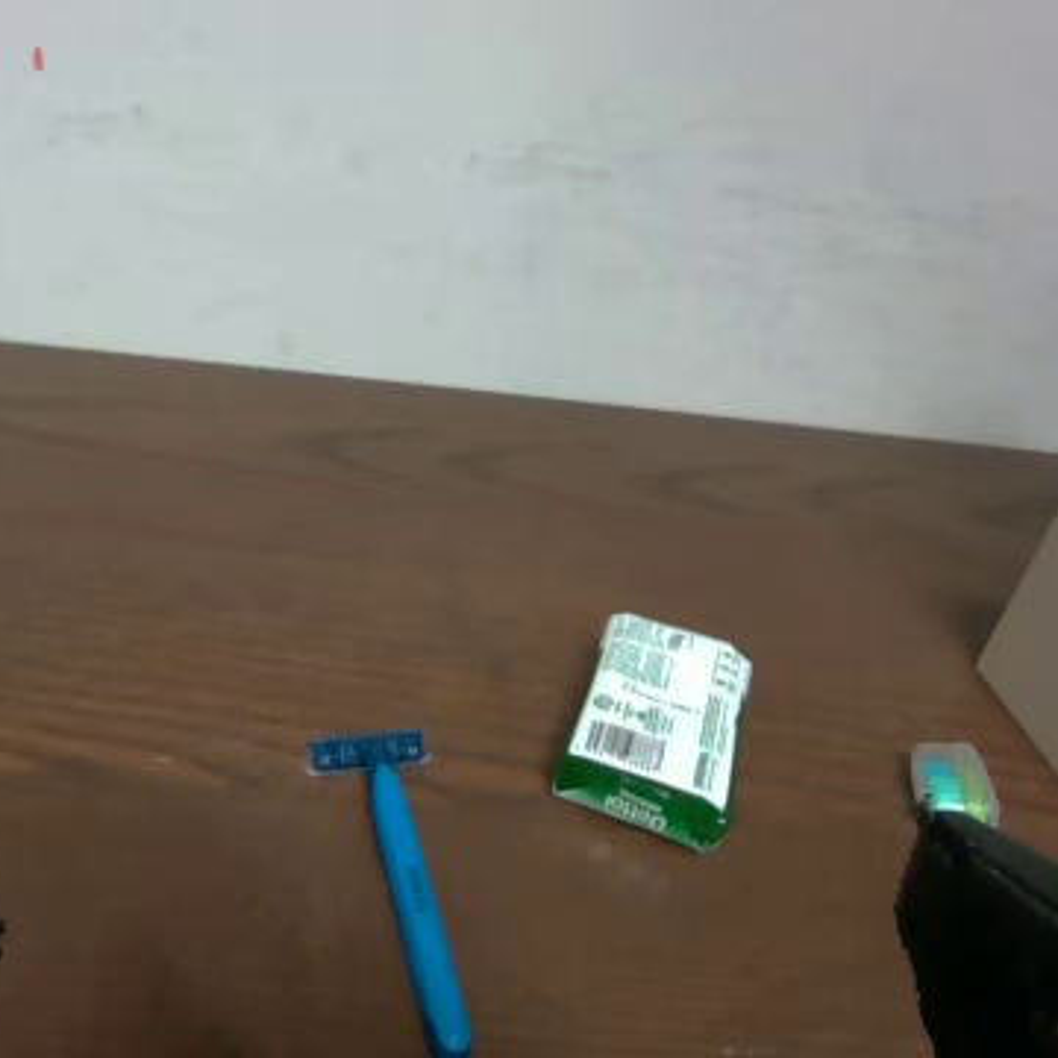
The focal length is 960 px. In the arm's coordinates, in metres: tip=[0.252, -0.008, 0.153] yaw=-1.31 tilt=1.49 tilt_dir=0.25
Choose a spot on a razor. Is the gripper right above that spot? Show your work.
Razor: at (409, 894)
Spot straight below the gripper: below the picture
Gap right in the picture ≈ 0.016 m
Gap up in the picture ≈ 0.116 m
Picture right, in the arm's axes = (cos(yaw), sin(yaw)) = (cos(-1.31), sin(-1.31)) = (0.258, -0.966)
Picture up, in the arm's axes = (-sin(yaw), cos(yaw)) = (0.966, 0.258)
Move = gap right × picture right + gap up × picture up = 0.016 × (0.258, -0.966) + 0.116 × (0.966, 0.258) = (0.116, 0.014) m
Goal = tip + move = (0.252, -0.008) + (0.116, 0.014) = (0.368, 0.006) m
Distance to move = √(0.116² + 0.014²) = 0.117 m
Lined up (within 0.02 m)? 0.117 ≥ 0.02, so no
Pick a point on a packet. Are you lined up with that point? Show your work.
Packet: at (665, 721)
Spot straight below the gripper: below the picture
Gap right in the picture ≈ 0.102 m
Gap up in the picture ≈ 0.183 m
Picture right, in the arm's axes = (cos(yaw), sin(yaw)) = (cos(-1.31), sin(-1.31)) = (0.258, -0.966)
Picture up, in the arm's axes = (-sin(yaw), cos(yaw)) = (0.966, 0.258)
Move = gap right × picture right + gap up × picture up = 0.102 × (0.258, -0.966) + 0.183 × (0.966, 0.258) = (0.203, -0.051) m
Goal = tip + move = (0.252, -0.008) + (0.203, -0.051) = (0.455, -0.059) m
Distance to move = √(0.203² + (-0.051)²) = 0.209 m
Lined up (within 0.02 m)? 0.209 ≥ 0.02, so no
